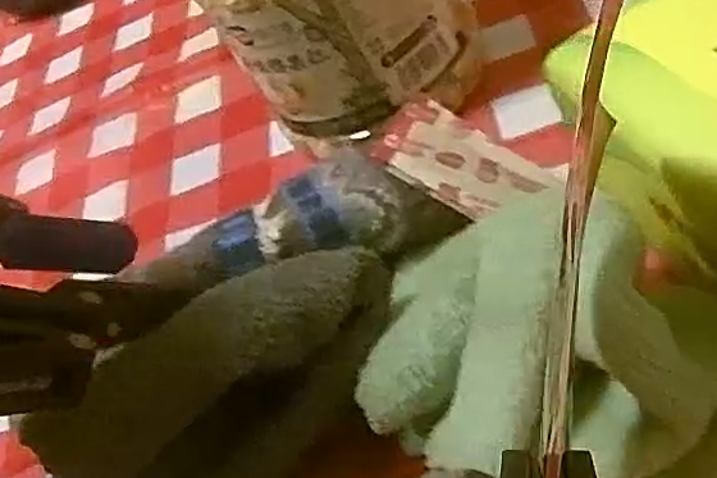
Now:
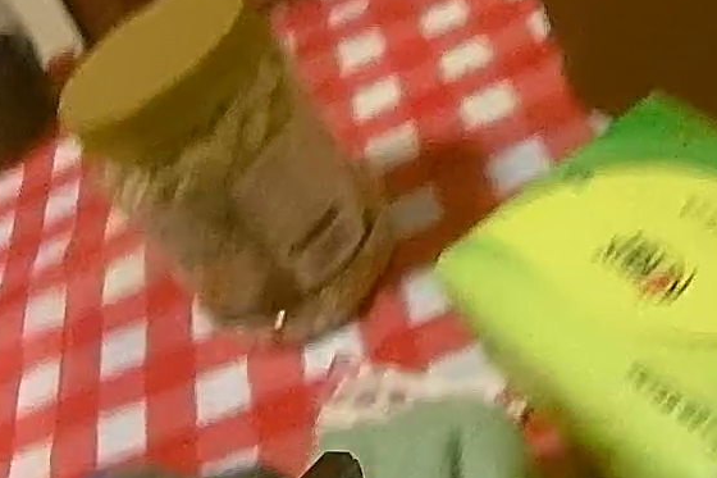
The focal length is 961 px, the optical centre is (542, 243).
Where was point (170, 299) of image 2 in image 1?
[247, 121]
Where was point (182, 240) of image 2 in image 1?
[272, 43]
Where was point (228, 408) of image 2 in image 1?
hidden
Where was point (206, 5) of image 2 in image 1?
out of view
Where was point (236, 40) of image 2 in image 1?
out of view
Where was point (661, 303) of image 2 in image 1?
out of view
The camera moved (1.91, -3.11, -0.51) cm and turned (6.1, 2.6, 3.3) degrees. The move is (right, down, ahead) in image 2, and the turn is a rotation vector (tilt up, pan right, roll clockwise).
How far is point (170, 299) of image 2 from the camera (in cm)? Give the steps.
In image 1: (247, 121)
Lens distortion: too large to triangulate
Depth ≈ 46.1 cm
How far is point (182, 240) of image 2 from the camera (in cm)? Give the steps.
In image 1: (272, 43)
Lens distortion: too large to triangulate
Depth ≈ 36.8 cm
